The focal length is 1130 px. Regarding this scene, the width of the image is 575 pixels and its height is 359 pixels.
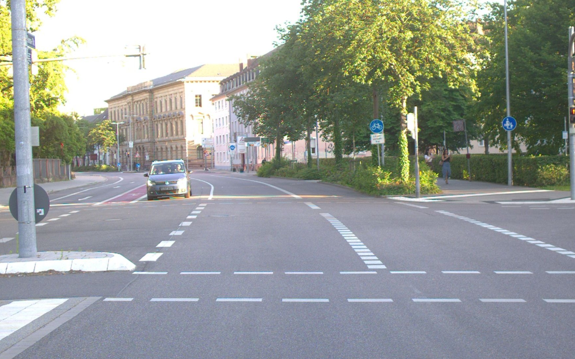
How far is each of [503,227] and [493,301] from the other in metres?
12.1

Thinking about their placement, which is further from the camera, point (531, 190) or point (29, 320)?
point (531, 190)

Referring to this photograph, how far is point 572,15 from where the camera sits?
1914 inches

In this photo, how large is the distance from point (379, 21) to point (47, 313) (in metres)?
32.0

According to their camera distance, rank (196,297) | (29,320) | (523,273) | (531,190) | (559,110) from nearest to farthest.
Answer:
(29,320) < (196,297) < (523,273) < (531,190) < (559,110)

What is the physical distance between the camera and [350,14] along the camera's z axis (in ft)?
139

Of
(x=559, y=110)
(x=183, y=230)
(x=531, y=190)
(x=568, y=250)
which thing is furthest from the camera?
(x=559, y=110)

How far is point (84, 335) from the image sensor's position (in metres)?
9.75

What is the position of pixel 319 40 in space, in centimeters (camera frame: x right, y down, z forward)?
(144, -625, 5088)

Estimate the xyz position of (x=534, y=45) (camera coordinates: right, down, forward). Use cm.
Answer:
(1028, -554, 4701)

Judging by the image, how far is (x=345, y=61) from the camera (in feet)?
149

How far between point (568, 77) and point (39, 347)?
38847 mm

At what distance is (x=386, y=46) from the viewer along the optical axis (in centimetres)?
4138

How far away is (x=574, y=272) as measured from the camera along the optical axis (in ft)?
50.4

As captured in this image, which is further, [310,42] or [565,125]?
[565,125]

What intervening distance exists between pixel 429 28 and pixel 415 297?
110 feet

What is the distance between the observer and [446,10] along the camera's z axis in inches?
1728

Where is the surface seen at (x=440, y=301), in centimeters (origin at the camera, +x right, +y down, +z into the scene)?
(164, 130, 1210)

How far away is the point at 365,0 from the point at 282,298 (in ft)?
98.0

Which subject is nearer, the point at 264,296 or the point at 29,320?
the point at 29,320

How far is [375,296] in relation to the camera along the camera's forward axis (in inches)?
496

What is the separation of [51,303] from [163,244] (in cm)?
861

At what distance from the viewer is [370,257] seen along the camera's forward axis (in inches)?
686
